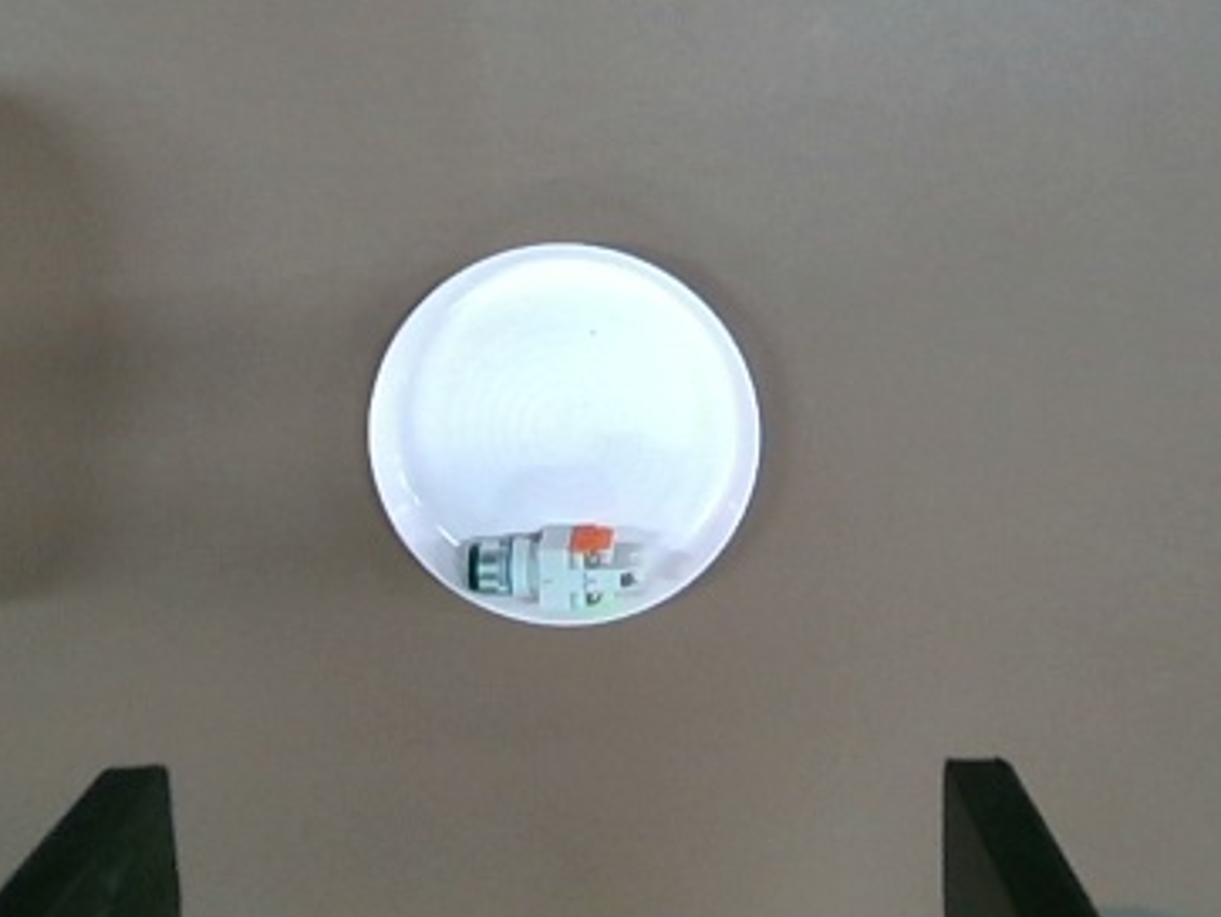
Input: Compared to 300 mm, is the white plate located at (571, 372) wider? Reply YES or NO.
Output: NO
Input: depth from camera for the white plate located at (571, 372)
I need it in mm.
Output: 620 mm
